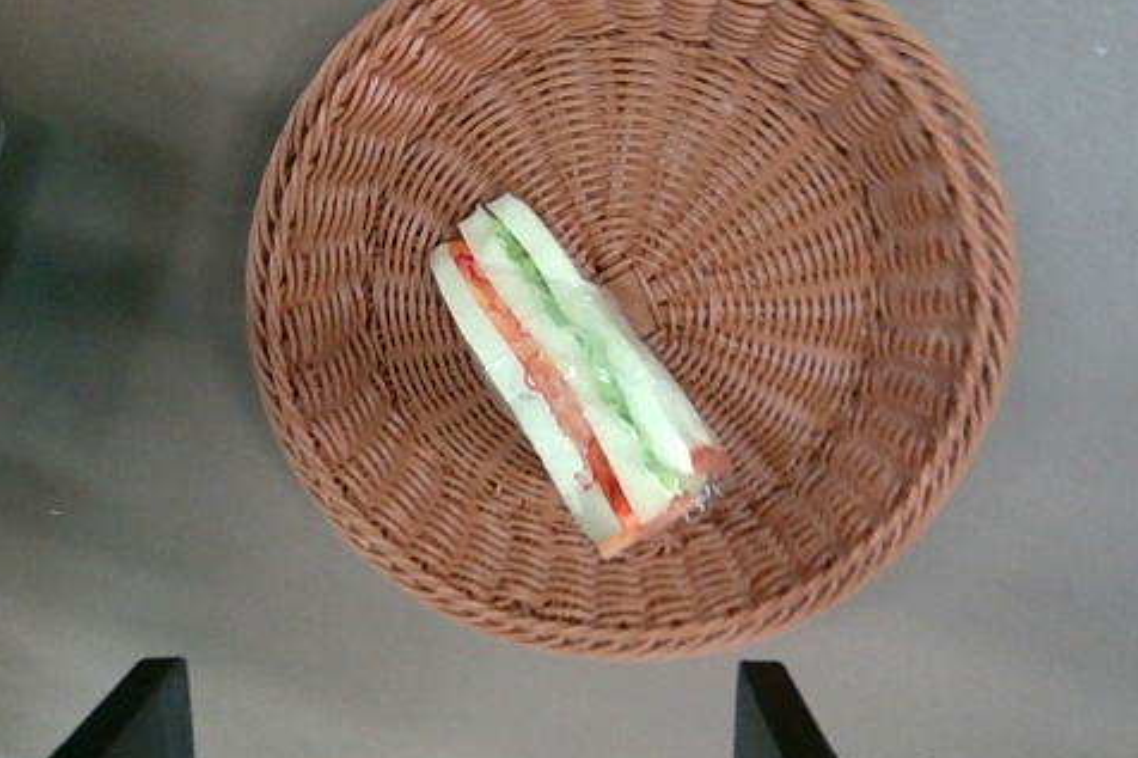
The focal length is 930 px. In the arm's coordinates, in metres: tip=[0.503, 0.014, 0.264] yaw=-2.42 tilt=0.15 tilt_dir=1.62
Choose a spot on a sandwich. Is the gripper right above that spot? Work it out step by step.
Sandwich: at (574, 371)
Spot straight below the gripper: (544, 394)
Error right in the image ≈ 0.010 m
Error up in the image ≈ 0.007 m
Image right, in the arm's axes = (cos(yaw), sin(yaw)) = (cos(-2.42), sin(-2.42)) = (-0.751, -0.661)
Image up, in the arm's axes = (-sin(yaw), cos(yaw)) = (0.661, -0.751)
Move = error right * image right + error up * image up = 0.010 * (-0.751, -0.661) + 0.007 * (0.661, -0.751) = (-0.003, -0.012) m
Target = tip + move = (0.503, 0.014) + (-0.003, -0.012) = (0.500, 0.002) m
Distance to move = sqrt((-0.003)^2 + (-0.012)^2) = 0.012 m
Lined up (within 0.02 m)? 0.012 < 0.02, so yes
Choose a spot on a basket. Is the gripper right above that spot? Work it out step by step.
Basket: at (869, 149)
Spot straight below the gripper: (544, 394)
Error right in the image ≈ 0.120 m
Error up in the image ≈ 0.079 m
Image right, in the arm's axes = (cos(yaw), sin(yaw)) = (cos(-2.42), sin(-2.42)) = (-0.751, -0.661)
Image up, in the arm's axes = (-sin(yaw), cos(yaw)) = (0.661, -0.751)
Move = error right * image right + error up * image up = 0.120 * (-0.751, -0.661) + 0.079 * (0.661, -0.751) = (-0.038, -0.139) m
Target = tip + move = (0.503, 0.014) + (-0.038, -0.139) = (0.465, -0.125) m
Distance to move = sqrt((-0.038)^2 + (-0.139)^2) = 0.144 m
Lined up (within 0.02 m)? 0.144 >= 0.02, so no
